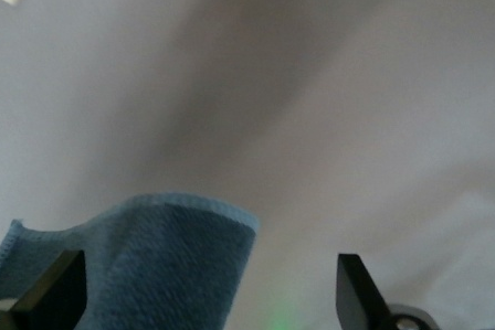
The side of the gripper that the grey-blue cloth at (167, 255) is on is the left.
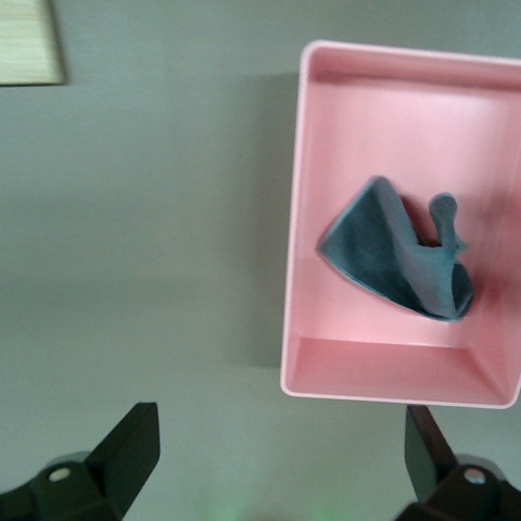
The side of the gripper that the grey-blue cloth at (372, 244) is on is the right.
